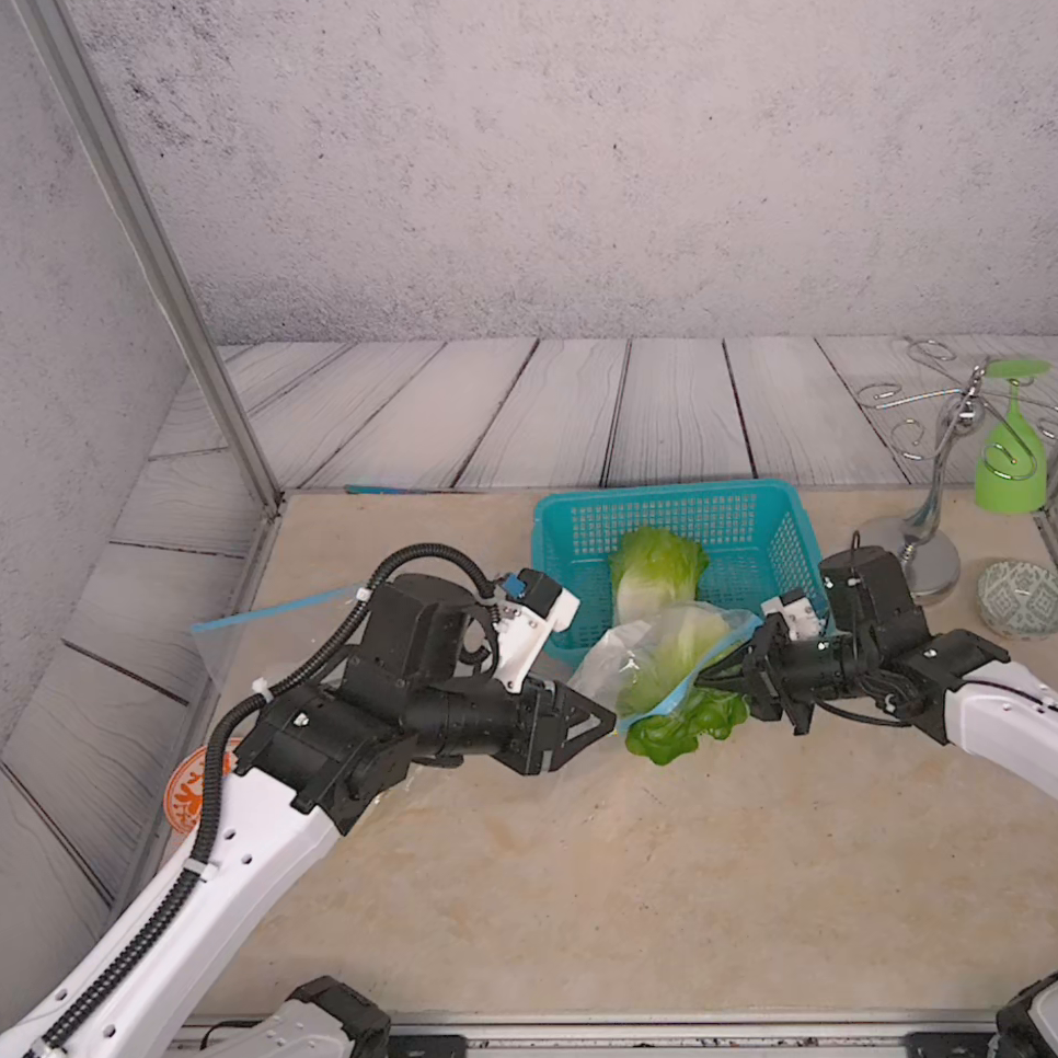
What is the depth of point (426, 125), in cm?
88.1
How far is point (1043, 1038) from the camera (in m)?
0.64
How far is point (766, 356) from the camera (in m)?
1.10
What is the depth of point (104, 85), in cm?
84.5
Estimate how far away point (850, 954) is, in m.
0.82
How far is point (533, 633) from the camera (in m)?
0.63
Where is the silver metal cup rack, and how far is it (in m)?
(946, 387), 0.932 m
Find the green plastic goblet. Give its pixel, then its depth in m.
(1013, 467), 0.868 m
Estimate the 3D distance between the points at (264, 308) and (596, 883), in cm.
79.7
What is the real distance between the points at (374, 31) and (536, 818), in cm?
82.8
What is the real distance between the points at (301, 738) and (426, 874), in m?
0.45
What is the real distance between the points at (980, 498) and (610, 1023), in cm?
73.0
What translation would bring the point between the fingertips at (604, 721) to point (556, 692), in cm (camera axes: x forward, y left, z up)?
-6.7, 3.5, 3.5
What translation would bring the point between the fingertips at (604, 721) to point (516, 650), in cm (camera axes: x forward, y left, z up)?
-6.2, 6.6, 6.7
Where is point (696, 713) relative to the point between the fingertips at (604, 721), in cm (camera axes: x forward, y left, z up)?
8.3, -8.5, -1.0
